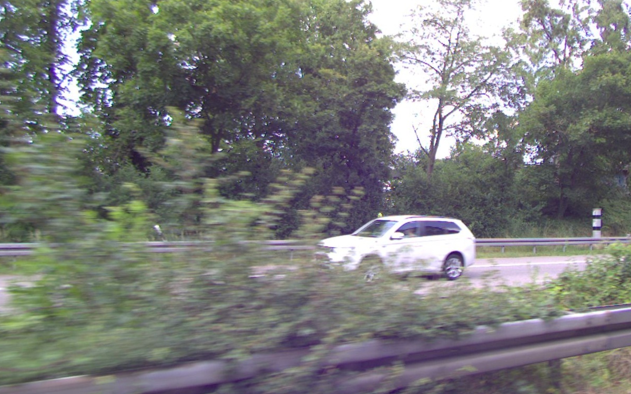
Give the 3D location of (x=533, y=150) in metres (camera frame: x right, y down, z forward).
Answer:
(13.74, -2.83, 31.80)

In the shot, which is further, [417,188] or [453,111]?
[417,188]

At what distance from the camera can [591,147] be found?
99.8ft

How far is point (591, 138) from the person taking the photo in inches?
1158

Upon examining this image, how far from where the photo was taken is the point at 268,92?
55.2ft

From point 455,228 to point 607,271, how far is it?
7.68 metres

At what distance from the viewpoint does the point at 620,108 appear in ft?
81.8

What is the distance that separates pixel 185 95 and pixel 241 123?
2726 millimetres

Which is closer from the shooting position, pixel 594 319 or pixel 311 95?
pixel 594 319

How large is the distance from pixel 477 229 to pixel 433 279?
11.7m

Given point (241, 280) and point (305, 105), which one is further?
point (305, 105)

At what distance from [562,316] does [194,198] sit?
2.64 m

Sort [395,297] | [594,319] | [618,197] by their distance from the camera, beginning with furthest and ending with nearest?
[618,197]
[594,319]
[395,297]

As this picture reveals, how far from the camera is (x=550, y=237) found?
76.9ft

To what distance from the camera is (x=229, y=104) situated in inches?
720

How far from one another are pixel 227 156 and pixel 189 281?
2140 centimetres

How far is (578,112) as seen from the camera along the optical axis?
2514 centimetres

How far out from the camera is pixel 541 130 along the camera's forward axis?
28837 mm

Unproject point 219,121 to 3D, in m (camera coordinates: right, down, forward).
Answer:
(-3.42, -2.61, 19.04)

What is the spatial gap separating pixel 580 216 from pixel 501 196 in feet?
27.1

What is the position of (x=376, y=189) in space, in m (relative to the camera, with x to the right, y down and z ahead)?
(2.74, -0.30, 22.84)

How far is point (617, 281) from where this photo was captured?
630 centimetres

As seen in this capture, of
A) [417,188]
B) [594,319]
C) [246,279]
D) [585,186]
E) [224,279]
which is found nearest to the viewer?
[246,279]
